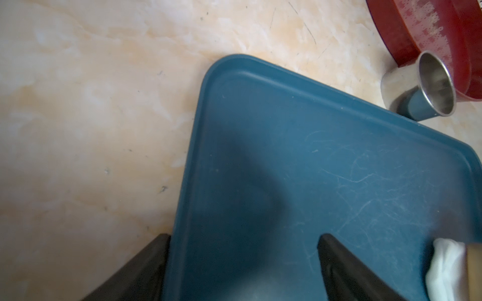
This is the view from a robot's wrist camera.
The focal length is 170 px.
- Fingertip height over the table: 1.7 centimetres
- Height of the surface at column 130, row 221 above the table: 0.0 centimetres
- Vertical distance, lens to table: 11.3 centimetres
